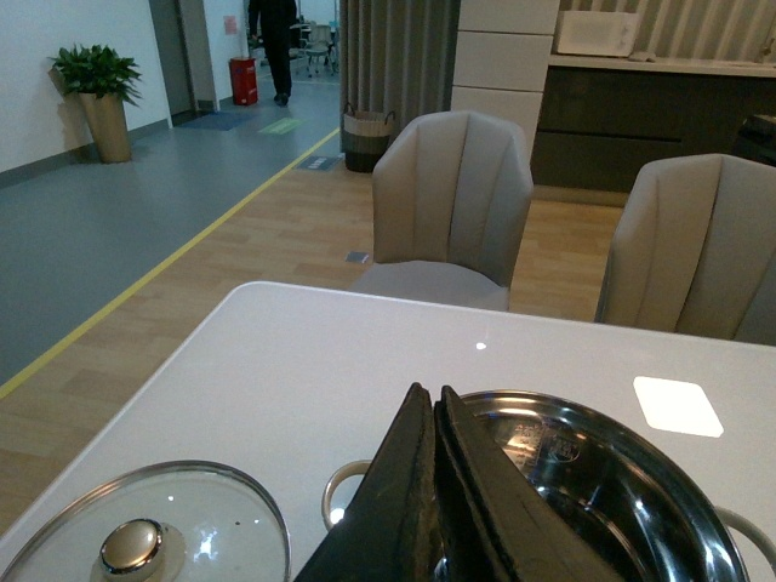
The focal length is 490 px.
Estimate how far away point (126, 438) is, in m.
0.55
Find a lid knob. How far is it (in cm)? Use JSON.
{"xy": [130, 552], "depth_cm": 35.8}
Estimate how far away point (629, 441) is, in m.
0.38
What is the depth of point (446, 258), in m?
1.61
